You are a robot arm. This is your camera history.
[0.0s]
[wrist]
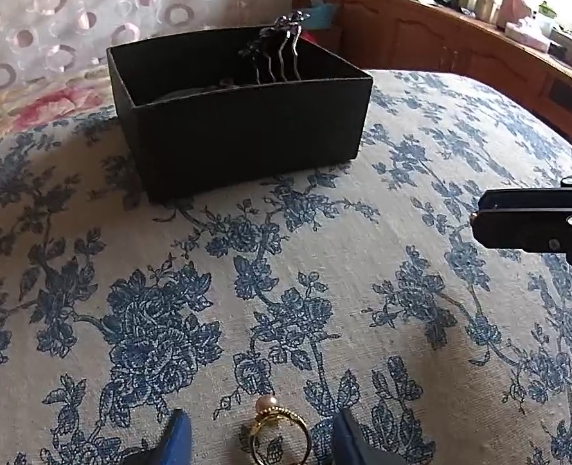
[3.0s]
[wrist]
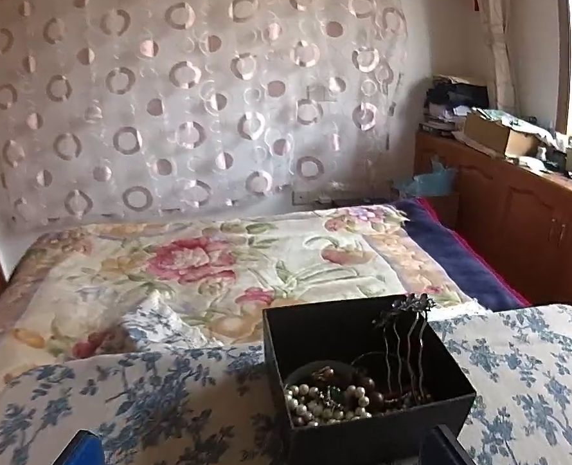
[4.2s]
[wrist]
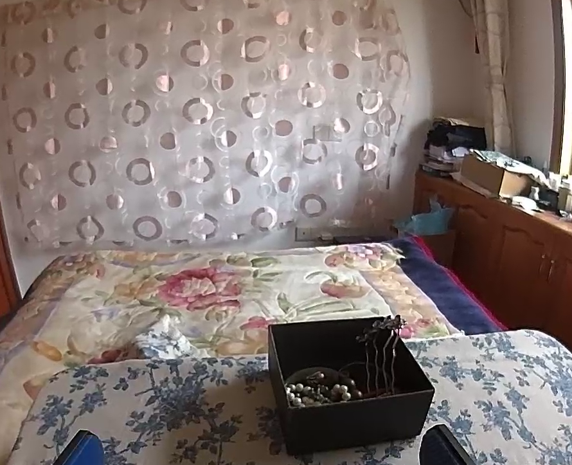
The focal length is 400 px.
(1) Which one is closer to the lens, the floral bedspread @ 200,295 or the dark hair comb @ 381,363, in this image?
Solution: dark hair comb
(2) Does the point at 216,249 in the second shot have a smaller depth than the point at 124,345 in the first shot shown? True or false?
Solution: false
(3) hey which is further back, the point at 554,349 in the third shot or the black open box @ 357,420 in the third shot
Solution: point at 554,349 in the third shot
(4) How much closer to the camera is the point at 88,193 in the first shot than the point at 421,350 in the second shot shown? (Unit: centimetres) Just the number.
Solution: 9
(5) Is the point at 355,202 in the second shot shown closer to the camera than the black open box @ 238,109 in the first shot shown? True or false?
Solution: false
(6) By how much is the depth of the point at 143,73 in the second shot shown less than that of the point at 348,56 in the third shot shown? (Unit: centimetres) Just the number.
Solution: 27
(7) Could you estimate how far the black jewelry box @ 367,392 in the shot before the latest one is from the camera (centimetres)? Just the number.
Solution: 26
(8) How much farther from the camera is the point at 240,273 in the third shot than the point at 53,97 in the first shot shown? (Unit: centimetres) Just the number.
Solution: 36
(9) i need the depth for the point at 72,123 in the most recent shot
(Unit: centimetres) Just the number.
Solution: 186
